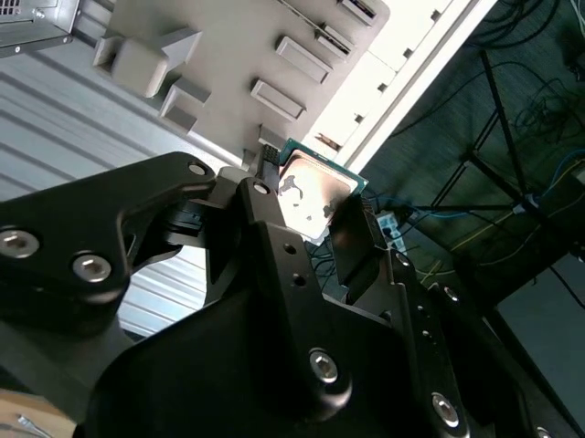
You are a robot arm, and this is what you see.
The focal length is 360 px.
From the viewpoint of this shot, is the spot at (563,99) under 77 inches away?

Yes.

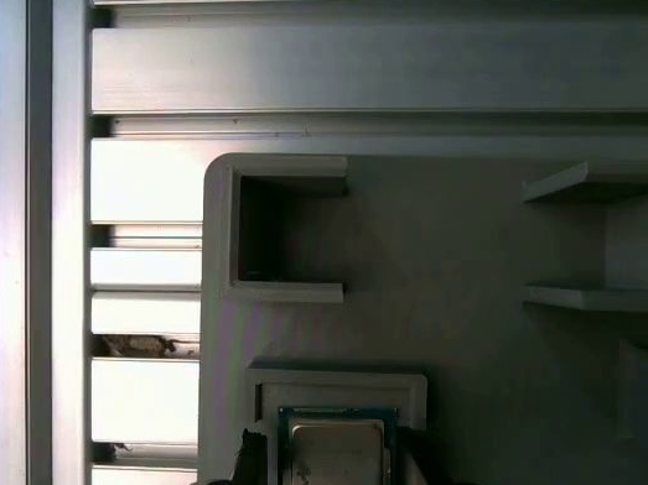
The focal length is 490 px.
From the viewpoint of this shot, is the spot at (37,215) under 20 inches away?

Yes.

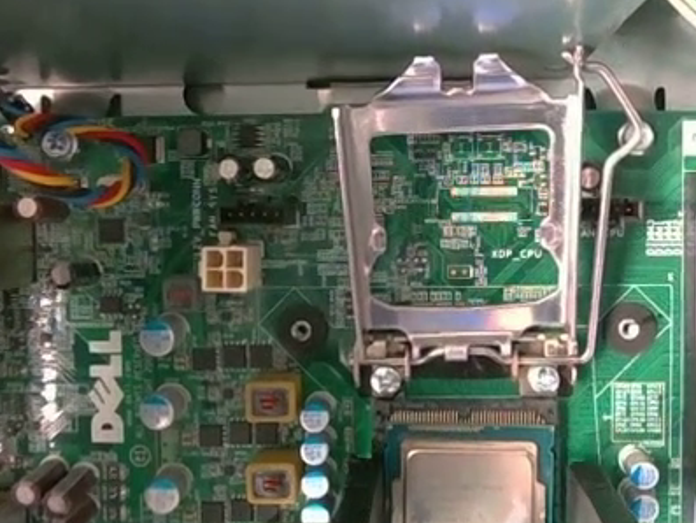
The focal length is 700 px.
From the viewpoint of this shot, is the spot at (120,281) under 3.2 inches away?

No.

